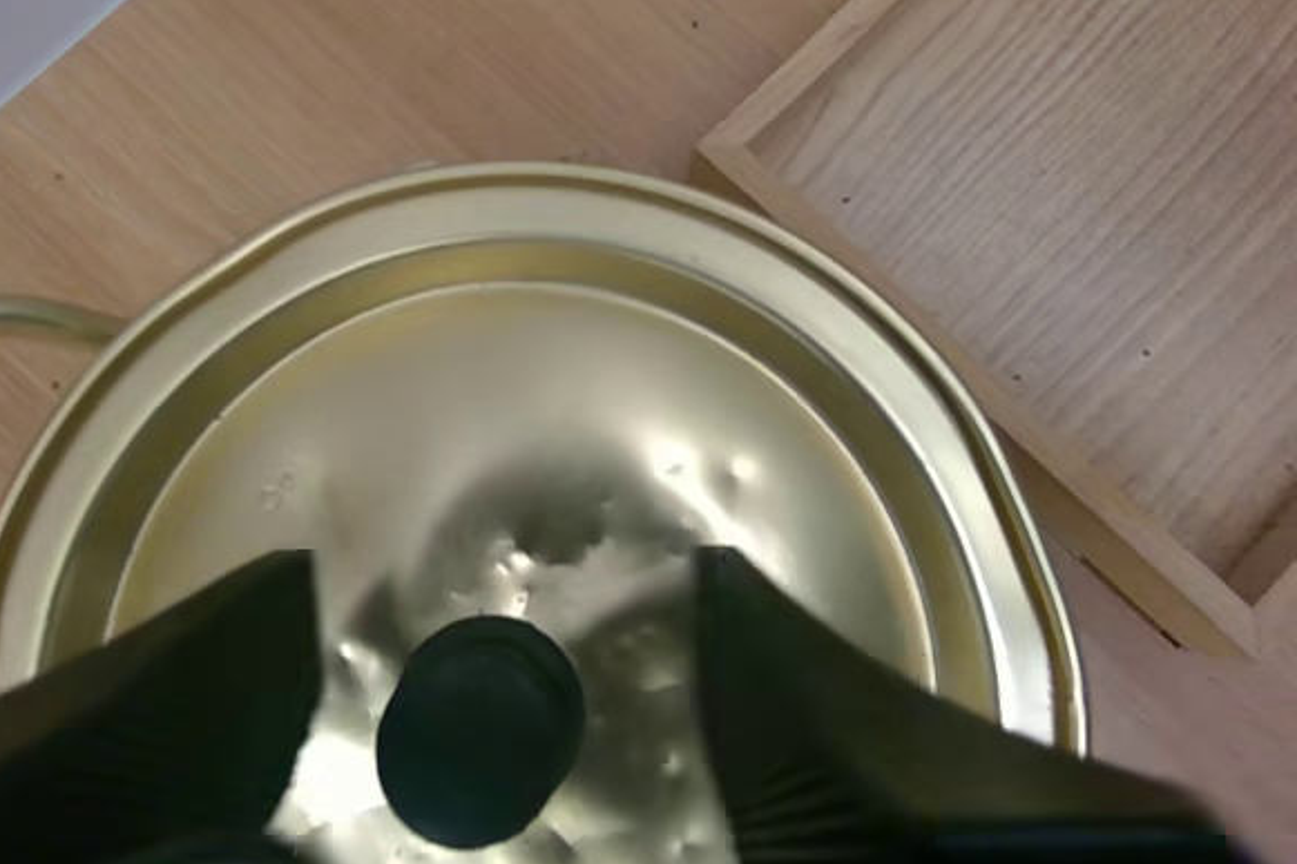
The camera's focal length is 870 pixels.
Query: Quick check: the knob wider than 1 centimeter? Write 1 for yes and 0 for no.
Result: 1
